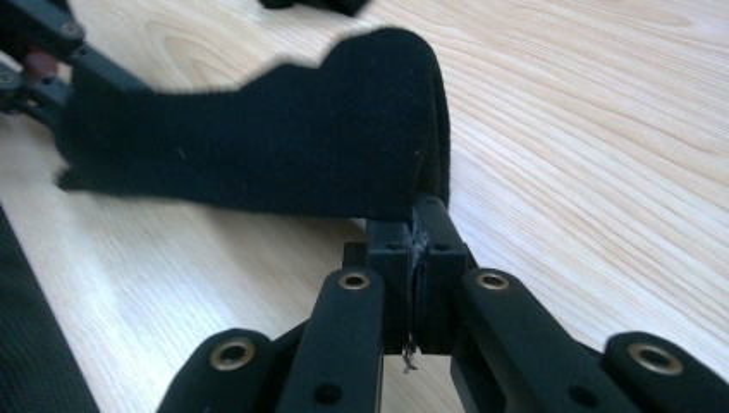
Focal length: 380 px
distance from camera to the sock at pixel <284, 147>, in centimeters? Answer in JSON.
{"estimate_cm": 13}
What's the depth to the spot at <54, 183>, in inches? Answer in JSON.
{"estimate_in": 8}
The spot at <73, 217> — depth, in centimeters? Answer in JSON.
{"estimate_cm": 18}
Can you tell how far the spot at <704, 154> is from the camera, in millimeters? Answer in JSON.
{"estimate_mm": 173}
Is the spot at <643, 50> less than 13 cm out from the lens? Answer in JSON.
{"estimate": false}
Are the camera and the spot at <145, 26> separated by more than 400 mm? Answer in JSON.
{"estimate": false}
